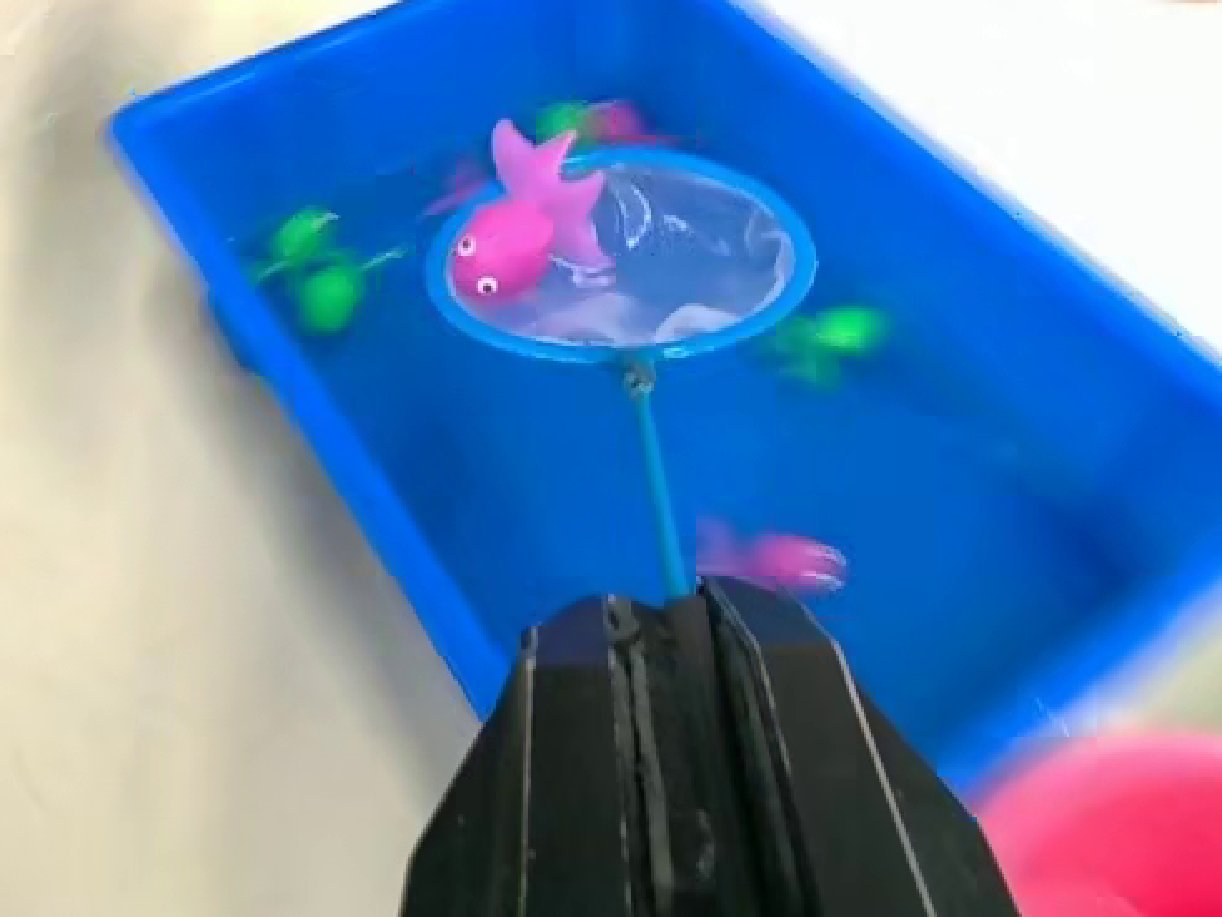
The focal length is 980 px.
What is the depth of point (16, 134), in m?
0.40
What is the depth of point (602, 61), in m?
0.35
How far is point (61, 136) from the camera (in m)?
0.39
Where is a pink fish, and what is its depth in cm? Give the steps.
Position in the image: (792, 562)
Edges: (700, 548), (843, 572)
Apparent span = sqrt((843 - 700)^2 + (572 - 548)^2) = 145 px
Real span ≈ 3.7 cm
Depth = focal length * real span / apparent span = 980 * 3.7 / 145 = 25.0 cm
